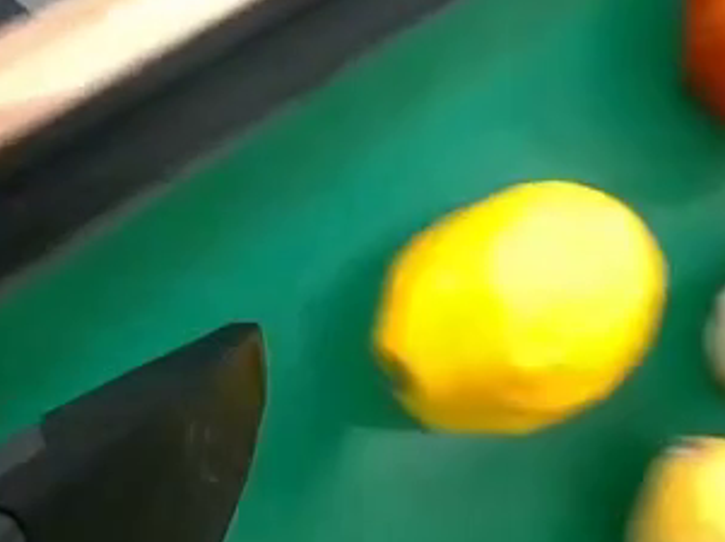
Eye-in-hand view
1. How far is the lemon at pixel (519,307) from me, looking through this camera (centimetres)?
14.4
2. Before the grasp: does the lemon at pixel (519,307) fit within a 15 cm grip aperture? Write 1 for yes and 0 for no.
1
